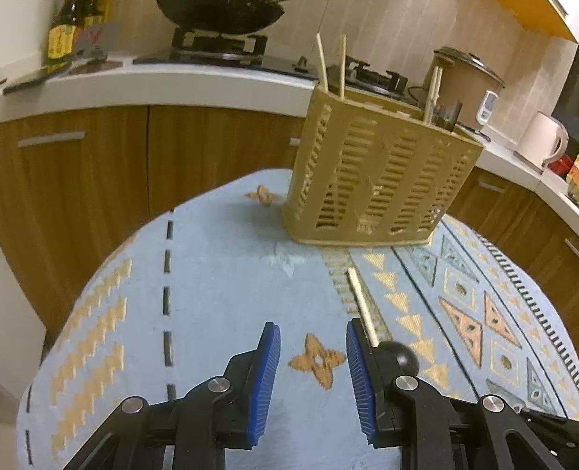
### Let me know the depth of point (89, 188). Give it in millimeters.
The distance between the lens and point (89, 188) is 416 mm.

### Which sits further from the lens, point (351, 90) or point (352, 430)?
Of the two, point (352, 430) and point (351, 90), the farther is point (351, 90).

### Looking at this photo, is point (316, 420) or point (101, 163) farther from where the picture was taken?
Comparing point (316, 420) with point (101, 163), the object at greater depth is point (101, 163).

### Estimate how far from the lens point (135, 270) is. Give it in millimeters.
From the lens, point (135, 270) is about 222 mm away.

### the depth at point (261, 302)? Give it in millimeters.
The distance between the lens and point (261, 302) is 226 mm.

